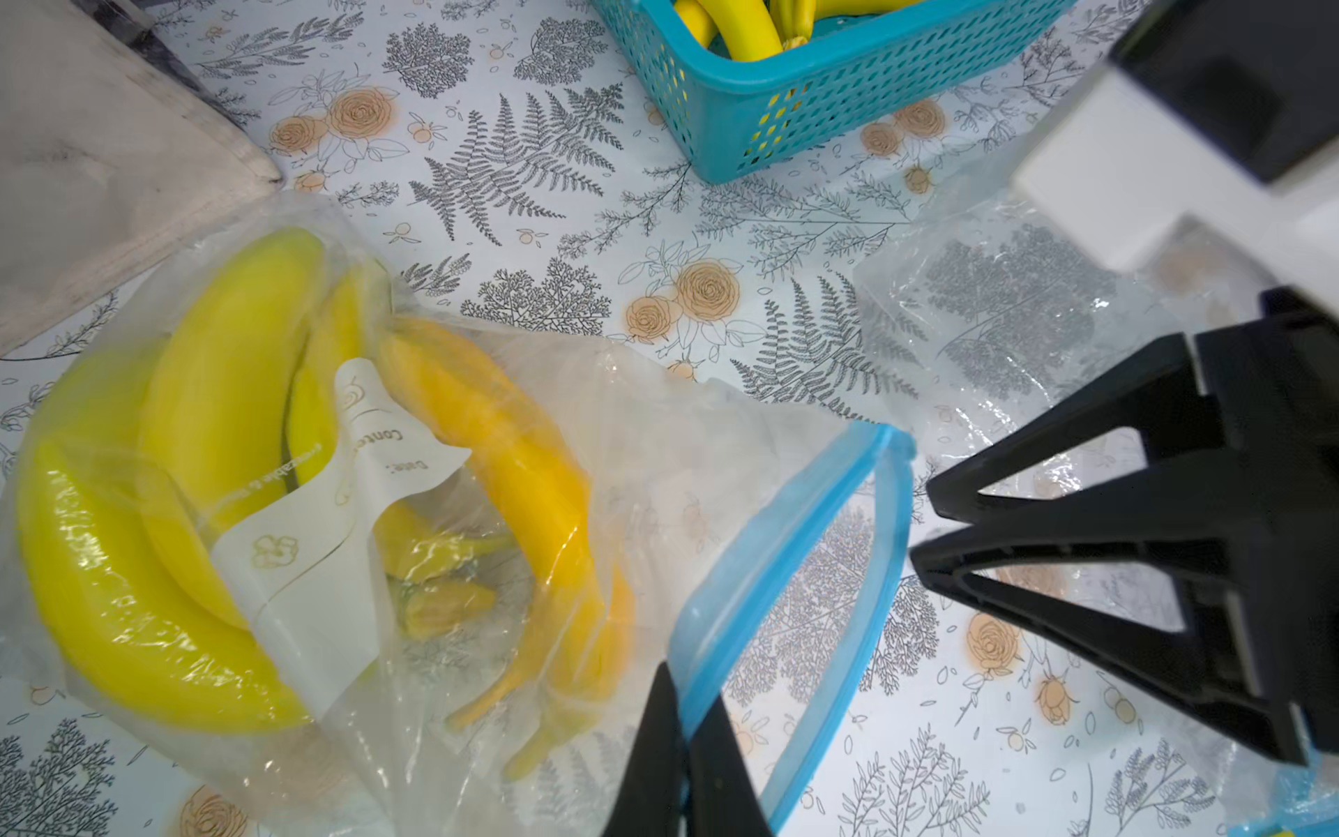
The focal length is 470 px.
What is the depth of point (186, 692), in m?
0.159
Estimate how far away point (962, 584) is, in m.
0.159
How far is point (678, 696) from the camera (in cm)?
8.1
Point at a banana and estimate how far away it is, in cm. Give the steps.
Location: (211, 425)
Opposite edges: (188, 593), (251, 243)
Apparent size = sqrt((251 - 188)^2 + (593 - 243)^2) = 356 px
Physical size: about 13.5 cm
Distance = focal length * physical size / apparent size = 470 * 13.5 / 356 = 17.8 cm
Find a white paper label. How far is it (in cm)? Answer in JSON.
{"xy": [295, 568], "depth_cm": 16.4}
